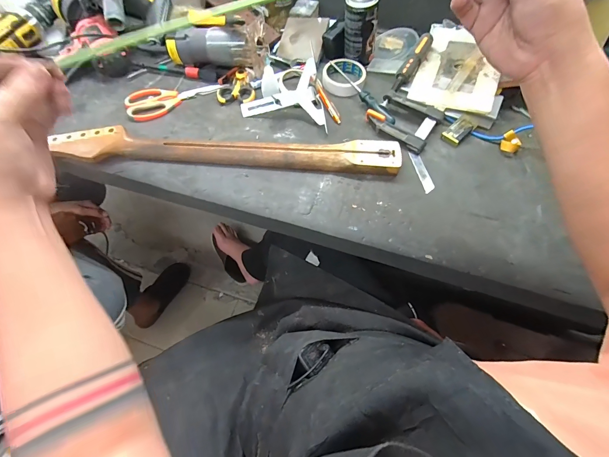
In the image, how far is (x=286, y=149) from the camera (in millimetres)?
525

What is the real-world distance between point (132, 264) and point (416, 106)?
1.218 metres

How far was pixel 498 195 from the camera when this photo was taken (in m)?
0.509

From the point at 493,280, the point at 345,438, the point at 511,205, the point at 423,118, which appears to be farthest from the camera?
the point at 423,118

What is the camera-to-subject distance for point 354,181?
1.684ft

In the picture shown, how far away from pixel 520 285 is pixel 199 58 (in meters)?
0.716

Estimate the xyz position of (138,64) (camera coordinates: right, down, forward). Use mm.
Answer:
(-366, -361, 671)

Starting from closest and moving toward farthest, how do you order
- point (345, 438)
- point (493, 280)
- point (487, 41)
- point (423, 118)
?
point (345, 438), point (487, 41), point (493, 280), point (423, 118)

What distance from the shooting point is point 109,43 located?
63.1cm

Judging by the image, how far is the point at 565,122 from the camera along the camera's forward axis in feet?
1.032

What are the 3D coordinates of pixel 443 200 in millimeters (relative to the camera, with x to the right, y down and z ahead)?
(228, -46, 502)

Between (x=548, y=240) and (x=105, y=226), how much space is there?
96.6cm

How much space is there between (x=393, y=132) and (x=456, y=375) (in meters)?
0.436

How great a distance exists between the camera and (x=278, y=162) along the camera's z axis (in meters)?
0.525

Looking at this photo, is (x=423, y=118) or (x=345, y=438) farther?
(x=423, y=118)

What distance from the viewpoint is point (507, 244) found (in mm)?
458

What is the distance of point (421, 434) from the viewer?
24.5cm

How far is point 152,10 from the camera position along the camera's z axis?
680 millimetres

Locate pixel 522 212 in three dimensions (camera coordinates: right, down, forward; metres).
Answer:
(0.348, -0.026, 0.488)

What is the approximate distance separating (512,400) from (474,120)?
0.517 m

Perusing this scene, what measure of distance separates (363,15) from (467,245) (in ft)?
1.565

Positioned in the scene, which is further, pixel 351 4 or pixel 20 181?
pixel 351 4

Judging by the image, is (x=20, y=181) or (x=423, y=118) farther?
(x=423, y=118)
